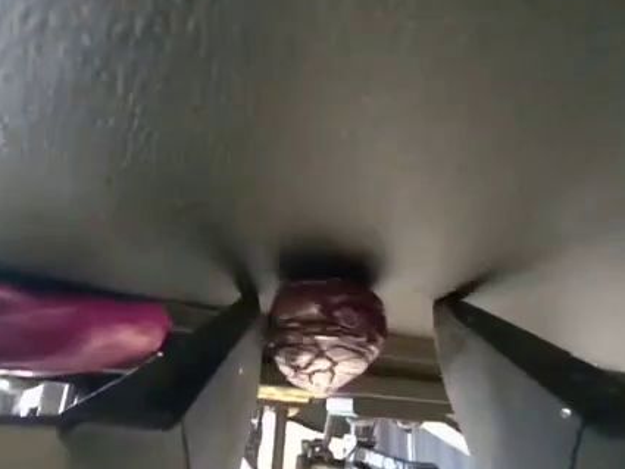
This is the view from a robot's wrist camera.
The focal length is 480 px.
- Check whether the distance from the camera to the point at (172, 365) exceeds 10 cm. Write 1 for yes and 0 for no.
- 0
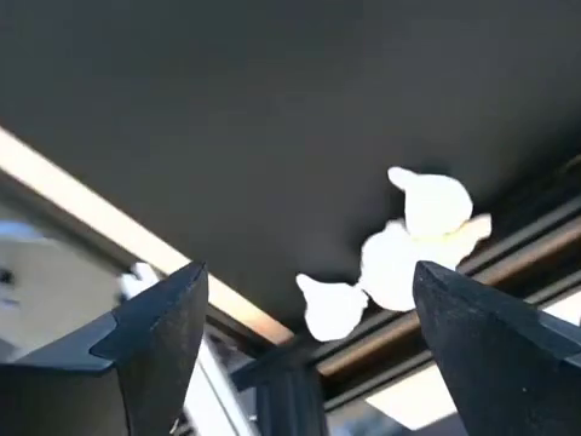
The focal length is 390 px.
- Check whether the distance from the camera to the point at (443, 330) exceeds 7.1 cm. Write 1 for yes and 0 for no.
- 1
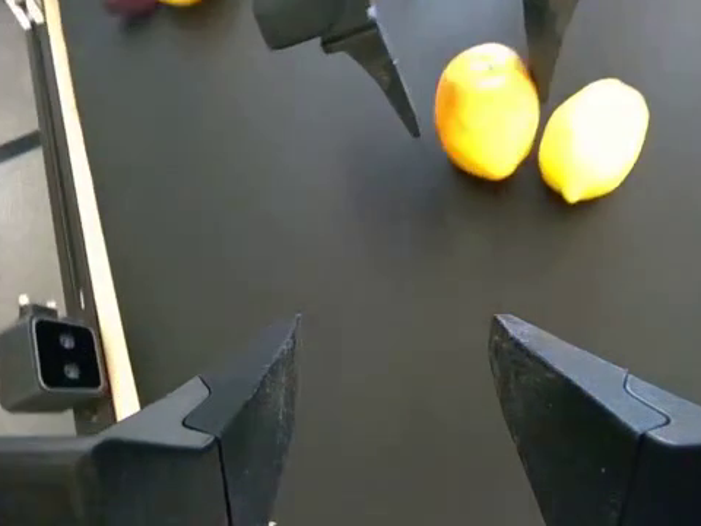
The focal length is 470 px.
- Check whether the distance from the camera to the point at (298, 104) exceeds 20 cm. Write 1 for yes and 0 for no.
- 1
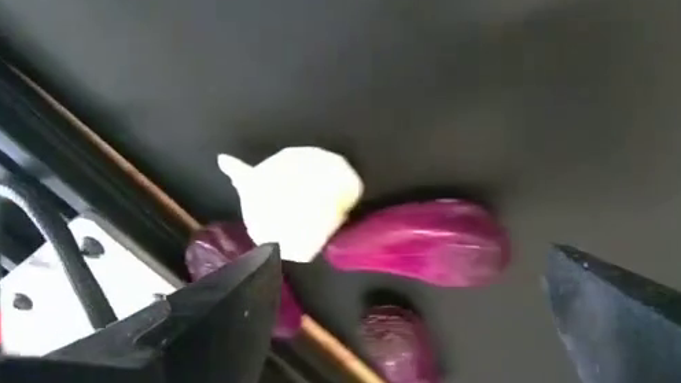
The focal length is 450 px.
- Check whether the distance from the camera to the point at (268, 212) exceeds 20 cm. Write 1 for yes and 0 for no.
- 0
